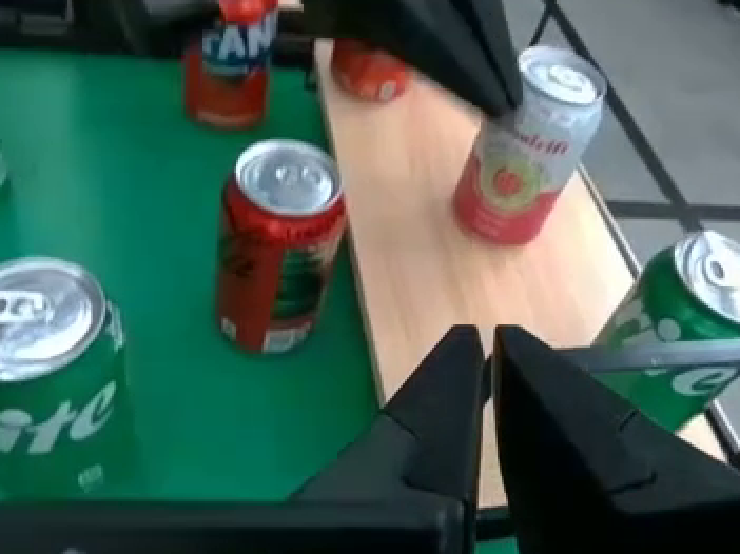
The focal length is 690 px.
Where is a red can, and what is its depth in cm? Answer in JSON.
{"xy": [281, 192], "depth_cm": 34.1}
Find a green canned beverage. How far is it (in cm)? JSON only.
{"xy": [32, 350], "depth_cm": 25.0}
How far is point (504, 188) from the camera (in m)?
0.42
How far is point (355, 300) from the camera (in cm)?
45.8
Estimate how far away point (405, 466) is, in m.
0.06
